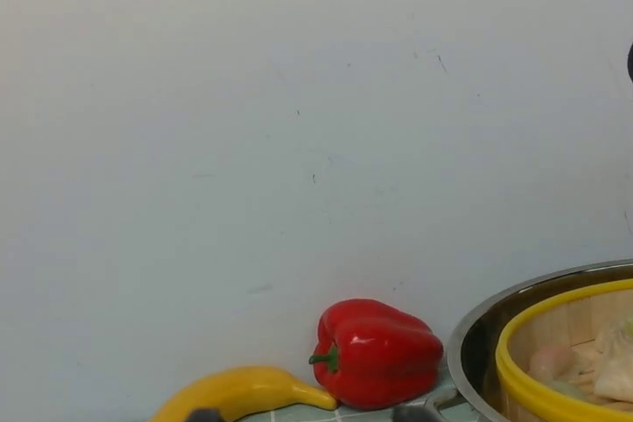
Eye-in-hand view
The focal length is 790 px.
Side to side, the width of the red pepper seen at (375, 351) is about 93 millimeters.
Judging by eye, the banana seen at (218, 396) is 605 millimeters from the camera.
The distance between the lens and the red pepper seen at (375, 351) is 568 millimeters.
